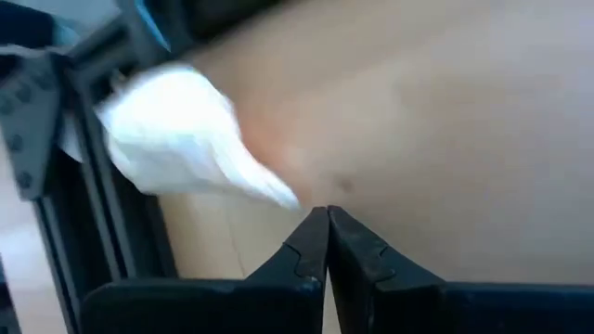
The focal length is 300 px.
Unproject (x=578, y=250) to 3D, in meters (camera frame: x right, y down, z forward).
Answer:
(0.079, 0.023, 0.084)

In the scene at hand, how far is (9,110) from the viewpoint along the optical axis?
0.156 m

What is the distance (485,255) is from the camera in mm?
95

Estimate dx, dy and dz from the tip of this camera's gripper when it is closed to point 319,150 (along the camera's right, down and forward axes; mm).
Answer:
(-3, -26, 5)

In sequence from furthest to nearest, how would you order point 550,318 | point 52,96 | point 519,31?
point 52,96, point 519,31, point 550,318

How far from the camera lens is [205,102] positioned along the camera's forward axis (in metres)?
0.094

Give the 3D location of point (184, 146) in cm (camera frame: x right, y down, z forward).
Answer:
(-3.5, -0.7, 9.2)

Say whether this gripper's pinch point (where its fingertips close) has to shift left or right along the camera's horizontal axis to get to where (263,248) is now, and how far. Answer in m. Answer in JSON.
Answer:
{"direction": "left", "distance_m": 0.026}

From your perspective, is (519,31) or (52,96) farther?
(52,96)

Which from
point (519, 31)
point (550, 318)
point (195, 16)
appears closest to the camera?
point (550, 318)

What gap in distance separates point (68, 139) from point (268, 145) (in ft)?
0.337

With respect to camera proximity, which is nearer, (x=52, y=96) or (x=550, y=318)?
(x=550, y=318)

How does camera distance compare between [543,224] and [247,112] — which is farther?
[247,112]

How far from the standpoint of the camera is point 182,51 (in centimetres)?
10.7

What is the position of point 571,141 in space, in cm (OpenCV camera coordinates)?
(7.5, -0.8, 8.2)

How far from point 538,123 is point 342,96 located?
0.059 metres

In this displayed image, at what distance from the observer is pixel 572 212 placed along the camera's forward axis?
0.276 ft

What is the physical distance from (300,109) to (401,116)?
3.7 centimetres

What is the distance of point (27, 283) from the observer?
0.229 meters

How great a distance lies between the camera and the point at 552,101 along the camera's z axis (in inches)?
3.25

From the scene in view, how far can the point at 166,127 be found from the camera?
9.1cm

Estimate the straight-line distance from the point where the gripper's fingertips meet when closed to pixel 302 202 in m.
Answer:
0.015

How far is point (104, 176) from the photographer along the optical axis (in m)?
0.138

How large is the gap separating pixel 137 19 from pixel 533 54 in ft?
0.415

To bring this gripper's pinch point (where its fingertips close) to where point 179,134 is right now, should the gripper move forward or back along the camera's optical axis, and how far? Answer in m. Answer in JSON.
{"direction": "back", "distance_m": 0.018}

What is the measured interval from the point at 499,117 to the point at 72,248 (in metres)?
0.208

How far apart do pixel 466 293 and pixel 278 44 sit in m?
0.106
